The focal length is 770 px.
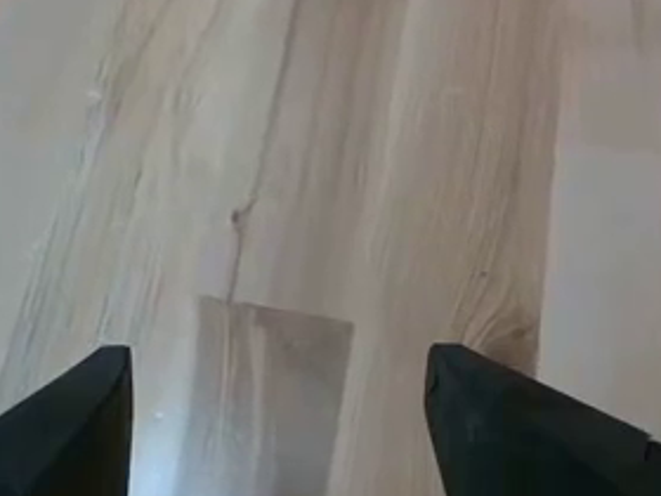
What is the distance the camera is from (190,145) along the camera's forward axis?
0.214 meters

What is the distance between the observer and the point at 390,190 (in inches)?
8.20

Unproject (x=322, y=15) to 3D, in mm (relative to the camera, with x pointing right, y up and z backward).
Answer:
(-3, 69, -231)

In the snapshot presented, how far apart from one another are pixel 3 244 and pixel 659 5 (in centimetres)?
19.5

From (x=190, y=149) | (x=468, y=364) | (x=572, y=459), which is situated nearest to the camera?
(x=572, y=459)

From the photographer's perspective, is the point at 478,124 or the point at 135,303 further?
the point at 478,124

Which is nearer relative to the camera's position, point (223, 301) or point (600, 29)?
point (223, 301)

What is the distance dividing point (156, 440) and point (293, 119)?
9.6 cm

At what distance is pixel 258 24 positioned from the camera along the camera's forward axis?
0.230m

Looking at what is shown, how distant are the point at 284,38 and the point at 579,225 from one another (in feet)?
0.318

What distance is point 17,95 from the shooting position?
221mm

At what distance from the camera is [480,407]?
0.303 ft

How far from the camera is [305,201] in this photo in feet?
0.679

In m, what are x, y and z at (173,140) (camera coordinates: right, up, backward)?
(-0.045, 0.031, -0.214)

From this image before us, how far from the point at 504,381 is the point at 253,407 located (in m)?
0.101

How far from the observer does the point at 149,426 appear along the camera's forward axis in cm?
18.3

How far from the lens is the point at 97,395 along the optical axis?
0.083 m

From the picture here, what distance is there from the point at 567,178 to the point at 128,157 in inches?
4.64

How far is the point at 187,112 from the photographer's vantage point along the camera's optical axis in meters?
0.218

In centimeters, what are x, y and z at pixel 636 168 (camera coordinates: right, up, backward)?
(7.7, 2.0, -21.1)

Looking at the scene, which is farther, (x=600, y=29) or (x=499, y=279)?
(x=600, y=29)

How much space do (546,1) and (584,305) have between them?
9.2cm

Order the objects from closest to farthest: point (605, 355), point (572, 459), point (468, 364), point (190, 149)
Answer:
point (572, 459)
point (468, 364)
point (605, 355)
point (190, 149)
